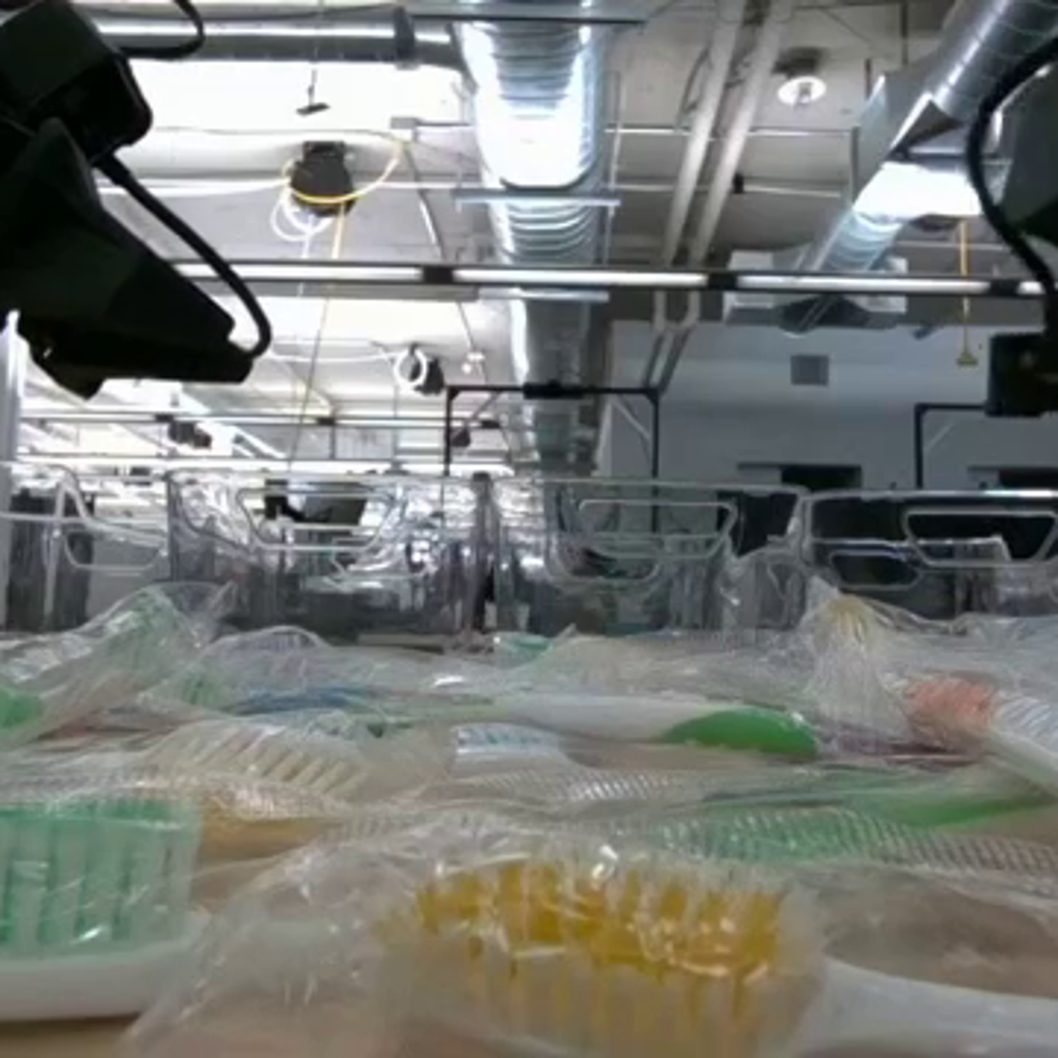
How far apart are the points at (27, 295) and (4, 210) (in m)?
0.026
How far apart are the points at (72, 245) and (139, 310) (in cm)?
3.0
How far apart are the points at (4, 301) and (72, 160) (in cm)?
5.0
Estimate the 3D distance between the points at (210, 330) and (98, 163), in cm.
12.5
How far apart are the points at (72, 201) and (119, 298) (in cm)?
3.3
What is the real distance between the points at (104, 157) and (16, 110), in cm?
6.2
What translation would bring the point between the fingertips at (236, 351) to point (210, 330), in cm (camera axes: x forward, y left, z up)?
-2.2, 0.2, 0.3
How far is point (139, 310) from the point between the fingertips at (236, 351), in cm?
3.8
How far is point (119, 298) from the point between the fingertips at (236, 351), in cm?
4.4
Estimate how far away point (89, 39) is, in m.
0.333
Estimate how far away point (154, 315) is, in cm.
31.7
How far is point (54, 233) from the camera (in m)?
0.313
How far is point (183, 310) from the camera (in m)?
0.320
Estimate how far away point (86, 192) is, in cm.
30.8
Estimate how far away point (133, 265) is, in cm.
31.5
